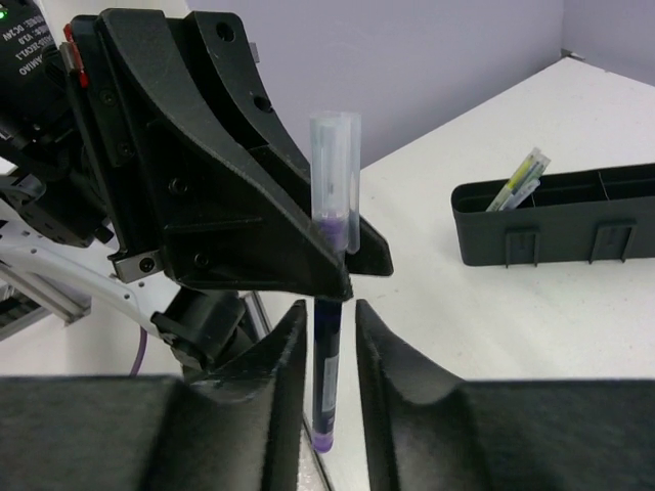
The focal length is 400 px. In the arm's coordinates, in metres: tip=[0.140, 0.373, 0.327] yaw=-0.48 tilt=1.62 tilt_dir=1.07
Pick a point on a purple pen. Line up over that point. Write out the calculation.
Purple pen: at (328, 384)
Where the gripper would land: (331, 300)
Gap right in the picture ≈ -0.007 m
Gap up in the picture ≈ -0.024 m
Picture right, in the arm's axes = (cos(yaw), sin(yaw)) = (cos(-0.48), sin(-0.48)) = (0.887, -0.462)
Picture up, in the arm's axes = (-sin(yaw), cos(yaw)) = (0.462, 0.887)
Move = gap right × picture right + gap up × picture up = -0.007 × (0.887, -0.462) + (-0.024) × (0.462, 0.887) = (-0.017, -0.018) m
Target = tip + move = (0.140, 0.373) + (-0.017, -0.018) = (0.123, 0.355) m
Distance to move = √((-0.017)² + (-0.018)²) = 0.025 m
Lined up before the move (within 0.02 m)? 0.025 ≥ 0.02, so no
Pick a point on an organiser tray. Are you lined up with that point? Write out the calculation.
Organiser tray: at (573, 233)
Where the gripper would land: (331, 300)
Gap right in the picture ≈ 0.195 m
Gap up in the picture ≈ 0.227 m
Picture right, in the arm's axes = (cos(yaw), sin(yaw)) = (cos(-0.48), sin(-0.48)) = (0.887, -0.462)
Picture up, in the arm's axes = (-sin(yaw), cos(yaw)) = (0.462, 0.887)
Move = gap right × picture right + gap up × picture up = 0.195 × (0.887, -0.462) + 0.227 × (0.462, 0.887) = (0.278, 0.111) m
Target = tip + move = (0.140, 0.373) + (0.278, 0.111) = (0.418, 0.484) m
Distance to move = √(0.278² + 0.111²) = 0.299 m
Lined up (within 0.02 m)? 0.299 ≥ 0.02, so no
